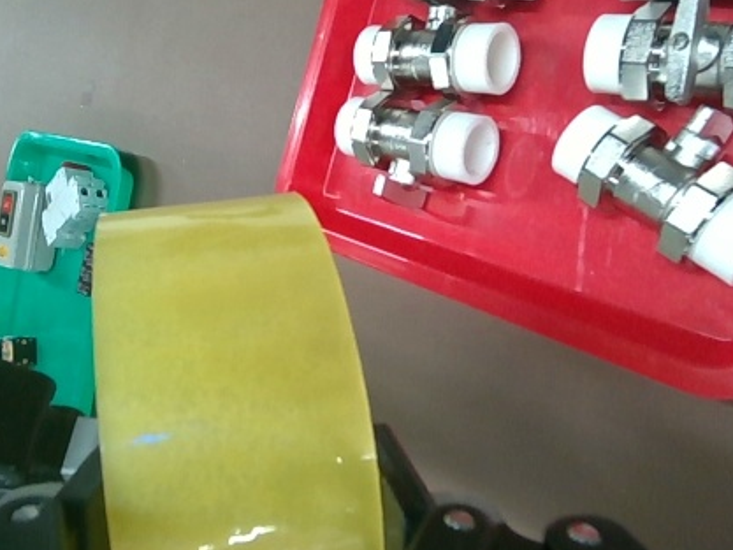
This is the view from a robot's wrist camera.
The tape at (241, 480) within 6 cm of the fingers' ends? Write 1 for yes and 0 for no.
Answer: 1
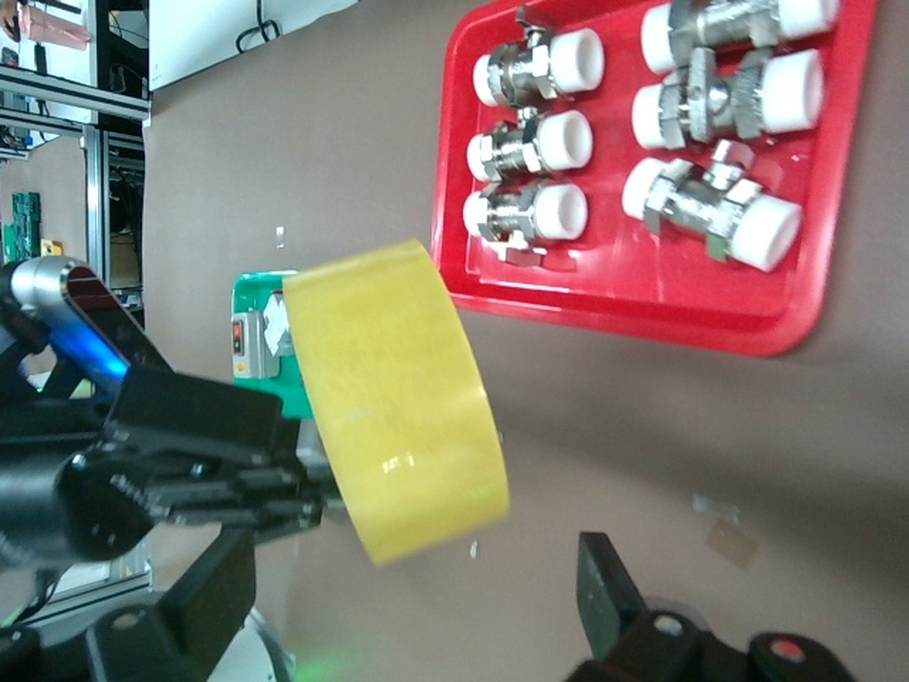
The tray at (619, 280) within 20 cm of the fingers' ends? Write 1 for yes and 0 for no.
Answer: 0
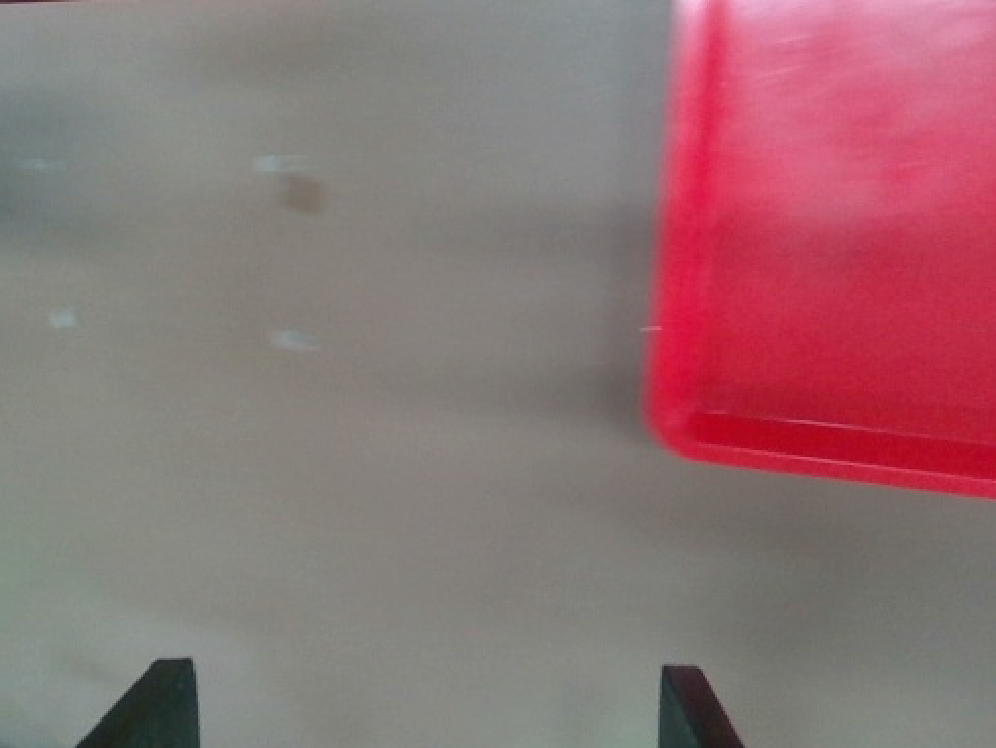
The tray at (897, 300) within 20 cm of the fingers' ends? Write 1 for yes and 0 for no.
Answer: 0
